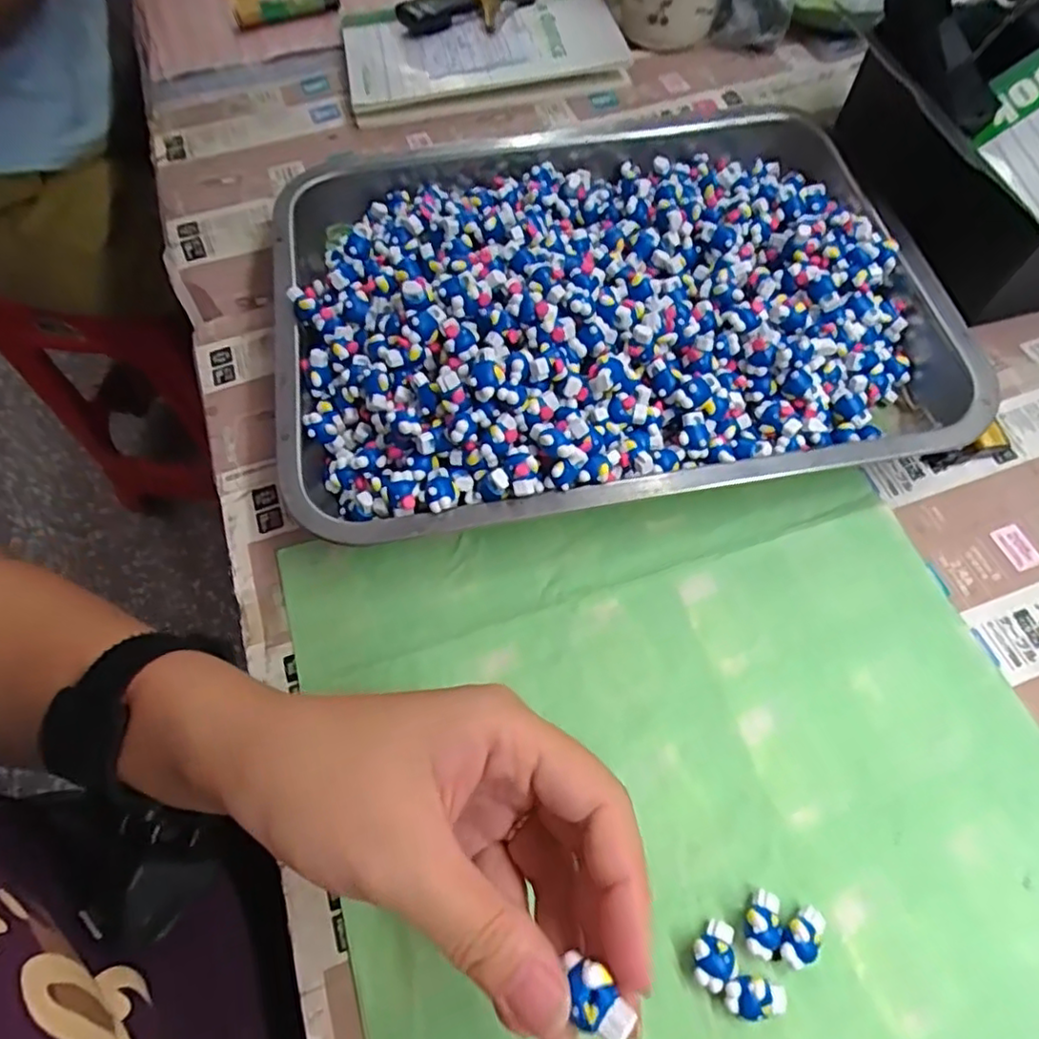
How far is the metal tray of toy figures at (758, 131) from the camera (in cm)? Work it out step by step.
Opposite edges: (273, 432), (966, 322)
Actual span: about 38.3 cm
Apparent span = sqrt((966 - 273)^2 + (432 - 322)^2) = 702 px
Focal length: about 640 px
Depth = focal length * actual span / apparent span = 640 * 38.3 / 702 = 34.9 cm
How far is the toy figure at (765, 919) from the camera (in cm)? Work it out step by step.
Opposite edges: (763, 888), (763, 960)
Actual span: about 2.7 cm
Apparent span = 960 - 888 = 72 px
Depth = focal length * actual span / apparent span = 640 * 2.7 / 72 = 24.0 cm
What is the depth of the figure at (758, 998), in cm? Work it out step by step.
Opposite edges: (722, 998), (787, 999)
Actual span: about 2.4 cm
Apparent span = sqrt((787 - 722)^2 + (999 - 998)^2) = 65 px
Depth = focal length * actual span / apparent span = 640 * 2.4 / 65 = 23.6 cm
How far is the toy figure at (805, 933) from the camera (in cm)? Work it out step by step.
Opposite edges: (809, 905), (794, 970)
Actual span: about 2.5 cm
Apparent span = sqrt((809 - 794)^2 + (970 - 905)^2) = 67 px
Depth = focal length * actual span / apparent span = 640 * 2.5 / 67 = 23.9 cm
